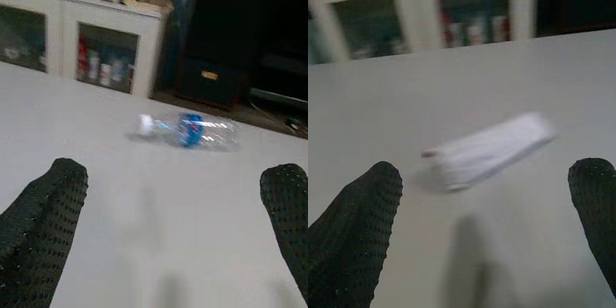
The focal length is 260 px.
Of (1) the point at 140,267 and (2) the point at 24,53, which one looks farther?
(2) the point at 24,53

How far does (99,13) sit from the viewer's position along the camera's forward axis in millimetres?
911

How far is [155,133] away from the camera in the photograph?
39.2 cm

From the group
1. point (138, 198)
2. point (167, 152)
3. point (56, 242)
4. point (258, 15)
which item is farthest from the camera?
point (258, 15)

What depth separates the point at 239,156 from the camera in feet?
1.277

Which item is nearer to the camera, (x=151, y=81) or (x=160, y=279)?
(x=160, y=279)

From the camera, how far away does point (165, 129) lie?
15.37 inches

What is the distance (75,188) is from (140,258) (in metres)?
0.134

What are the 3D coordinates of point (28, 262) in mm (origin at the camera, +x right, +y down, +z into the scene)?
(-30, 26, 62)

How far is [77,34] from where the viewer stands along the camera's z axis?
3.156 ft

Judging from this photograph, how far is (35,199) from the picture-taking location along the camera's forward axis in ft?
0.228

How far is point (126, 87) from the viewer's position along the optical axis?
1.044m

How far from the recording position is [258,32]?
859mm

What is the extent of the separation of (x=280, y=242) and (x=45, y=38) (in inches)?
45.13

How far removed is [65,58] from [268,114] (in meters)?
0.814

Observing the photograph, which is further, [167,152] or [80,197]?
[167,152]

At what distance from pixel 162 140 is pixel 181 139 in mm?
30

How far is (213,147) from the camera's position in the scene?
1.331ft

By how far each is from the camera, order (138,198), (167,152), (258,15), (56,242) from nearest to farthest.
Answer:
(56,242), (138,198), (167,152), (258,15)

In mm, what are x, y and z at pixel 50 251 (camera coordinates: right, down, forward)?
(-28, 26, 71)

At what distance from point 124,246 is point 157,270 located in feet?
0.108

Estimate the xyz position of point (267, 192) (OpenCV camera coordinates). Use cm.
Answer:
(4.3, 1.4, 9.8)
